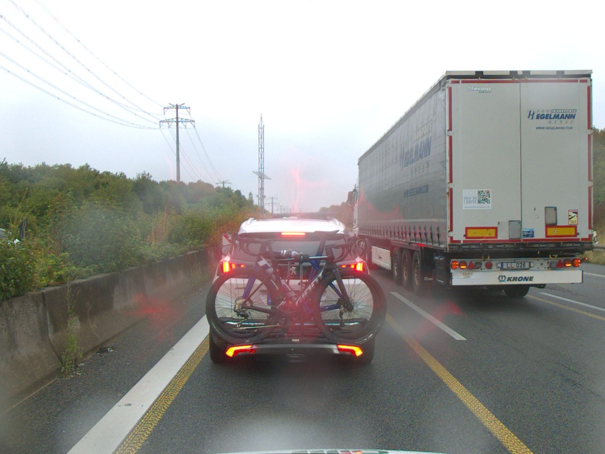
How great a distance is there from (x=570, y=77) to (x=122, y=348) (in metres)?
8.22

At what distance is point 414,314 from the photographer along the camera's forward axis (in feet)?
33.9

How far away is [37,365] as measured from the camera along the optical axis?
569 cm

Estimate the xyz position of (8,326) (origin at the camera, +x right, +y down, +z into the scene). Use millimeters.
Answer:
(-2570, 830, 5368)

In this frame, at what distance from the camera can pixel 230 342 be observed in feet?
18.3

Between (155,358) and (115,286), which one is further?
(115,286)

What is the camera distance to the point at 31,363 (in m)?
5.65

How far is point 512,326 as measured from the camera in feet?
31.1

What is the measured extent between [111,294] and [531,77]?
24.4 feet

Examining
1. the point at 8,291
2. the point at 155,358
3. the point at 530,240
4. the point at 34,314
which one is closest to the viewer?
the point at 8,291

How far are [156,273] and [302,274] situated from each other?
5.57 metres

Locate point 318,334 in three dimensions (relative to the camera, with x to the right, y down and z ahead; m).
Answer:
(0.14, 0.93, 5.54)

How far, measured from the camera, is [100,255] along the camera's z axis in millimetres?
8879

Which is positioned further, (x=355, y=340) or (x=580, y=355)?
(x=580, y=355)

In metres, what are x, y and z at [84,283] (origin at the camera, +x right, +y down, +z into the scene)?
(-2.62, 0.65, 7.36)

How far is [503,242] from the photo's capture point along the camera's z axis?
10231 millimetres

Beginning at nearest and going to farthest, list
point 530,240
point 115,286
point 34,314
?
point 34,314, point 115,286, point 530,240

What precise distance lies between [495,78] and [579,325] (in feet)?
13.3

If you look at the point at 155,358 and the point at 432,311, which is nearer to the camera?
the point at 155,358

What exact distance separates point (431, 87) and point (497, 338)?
4151 millimetres

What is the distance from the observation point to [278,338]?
5424 millimetres

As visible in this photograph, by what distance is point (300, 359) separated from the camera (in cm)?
537

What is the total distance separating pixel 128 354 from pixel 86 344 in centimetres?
52
